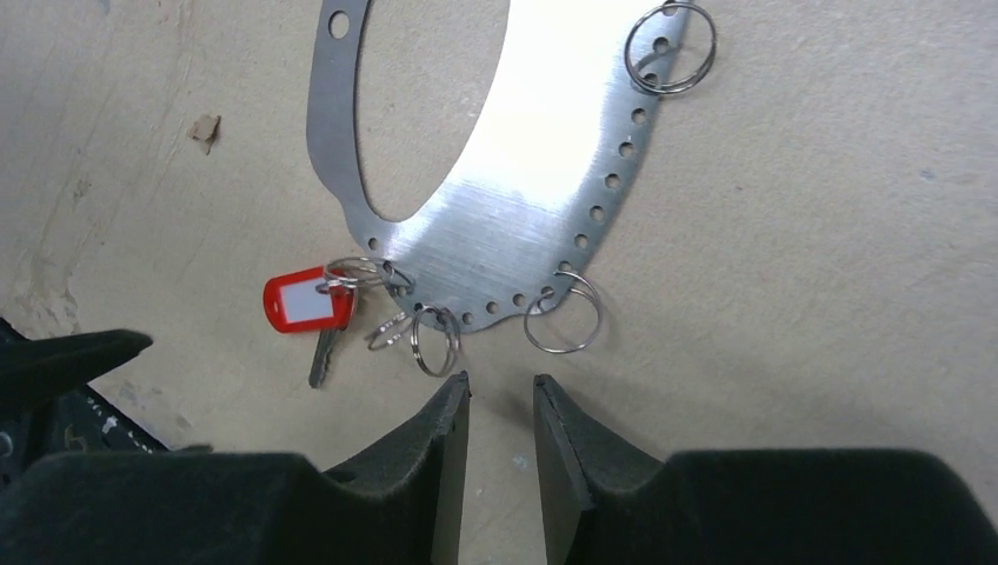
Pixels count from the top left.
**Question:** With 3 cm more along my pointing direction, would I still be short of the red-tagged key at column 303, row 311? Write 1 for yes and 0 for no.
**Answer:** 1

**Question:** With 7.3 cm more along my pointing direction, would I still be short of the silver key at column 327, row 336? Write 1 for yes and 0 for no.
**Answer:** 0

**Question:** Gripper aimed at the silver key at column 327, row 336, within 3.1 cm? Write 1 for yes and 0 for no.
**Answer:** 0

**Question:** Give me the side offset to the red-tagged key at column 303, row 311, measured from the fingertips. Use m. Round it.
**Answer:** Left 0.07 m.

